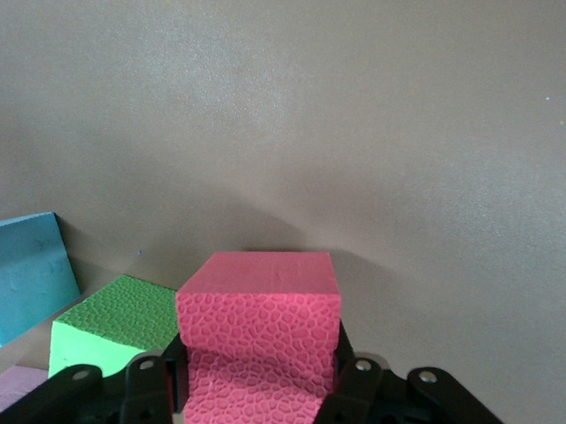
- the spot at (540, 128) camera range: 18 cm
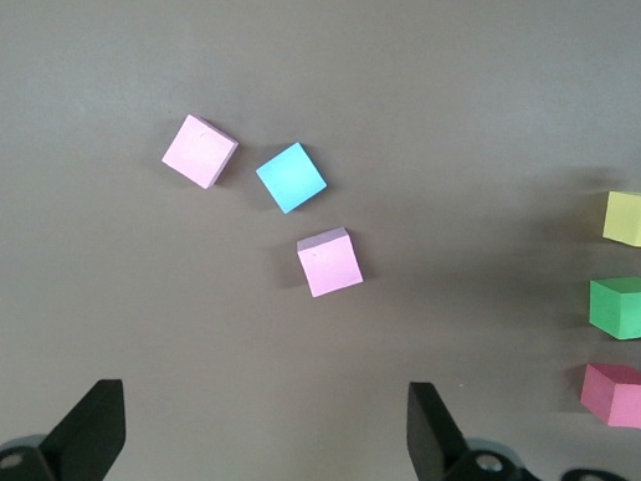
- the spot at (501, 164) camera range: 62 cm
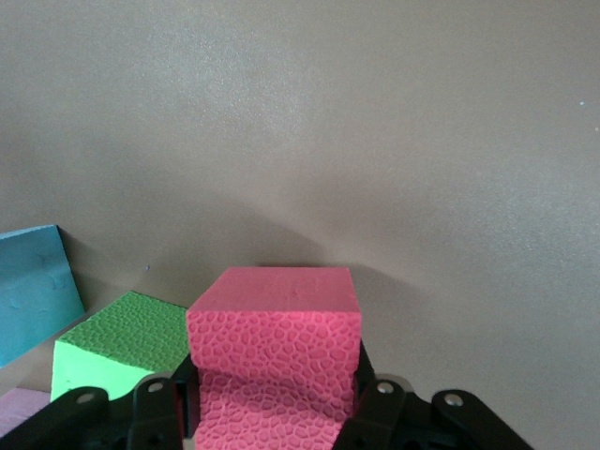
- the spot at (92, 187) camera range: 21 cm
